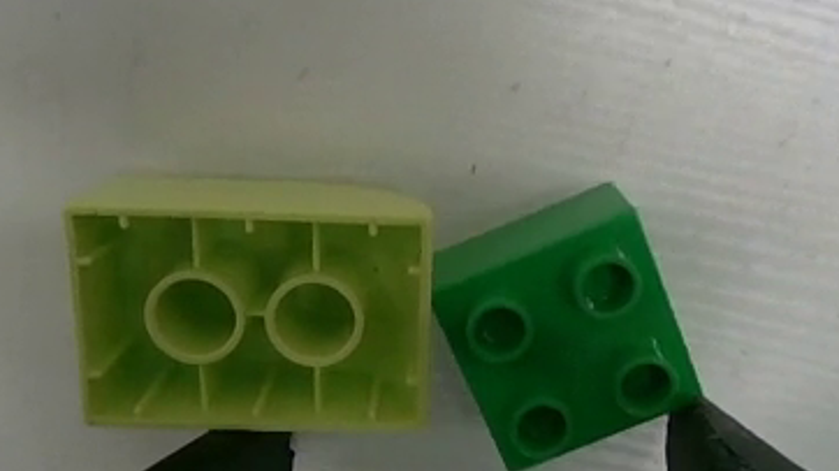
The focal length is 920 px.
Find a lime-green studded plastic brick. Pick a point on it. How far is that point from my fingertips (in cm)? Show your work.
Where the fingertips would meet: at (477, 415), depth ≈ 14.9 cm
Lime-green studded plastic brick: at (235, 302), depth ≈ 11.6 cm
Forward = object depth - fingertip depth = 11.6 - 14.9 = -3.3 cm
Right of the fingertips ≈ -3.0 cm
Down from the fingertips ≈ -1.8 cm
Straight-line distance = √(forward² + right² + down²) = √((-3.3)² + (-3.0)² + (-1.8)²) = 4.8 cm
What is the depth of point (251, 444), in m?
0.13
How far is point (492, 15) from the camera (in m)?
0.13
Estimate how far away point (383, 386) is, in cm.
12.6
